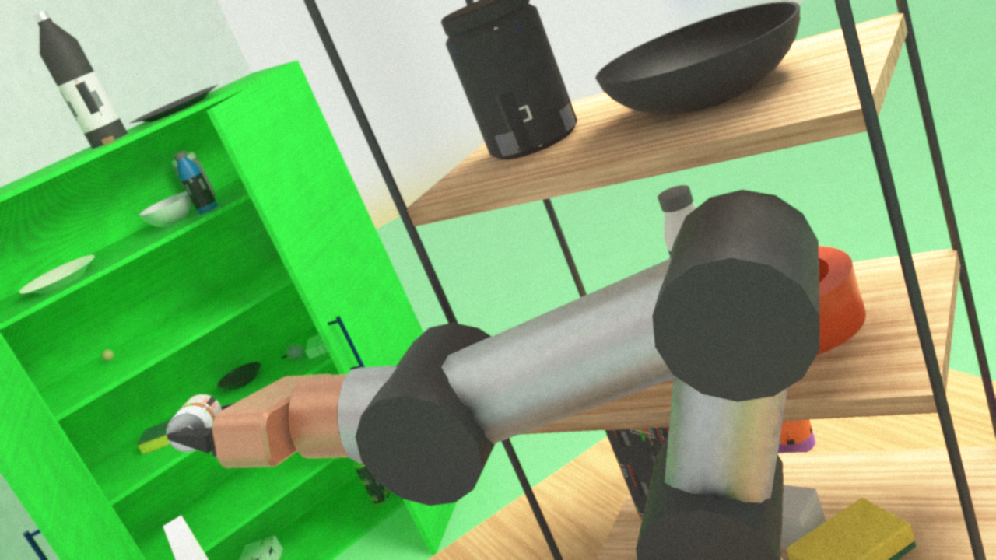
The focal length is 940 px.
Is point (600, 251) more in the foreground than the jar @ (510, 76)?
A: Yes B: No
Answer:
B
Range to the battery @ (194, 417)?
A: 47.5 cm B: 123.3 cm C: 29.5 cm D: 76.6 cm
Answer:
D
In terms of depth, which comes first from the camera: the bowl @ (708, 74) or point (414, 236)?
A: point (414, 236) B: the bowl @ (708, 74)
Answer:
B
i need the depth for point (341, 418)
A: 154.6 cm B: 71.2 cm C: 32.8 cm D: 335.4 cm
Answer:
B
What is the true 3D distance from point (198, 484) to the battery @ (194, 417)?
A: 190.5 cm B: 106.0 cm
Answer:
A
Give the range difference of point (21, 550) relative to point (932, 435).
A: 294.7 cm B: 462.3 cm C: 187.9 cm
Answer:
C
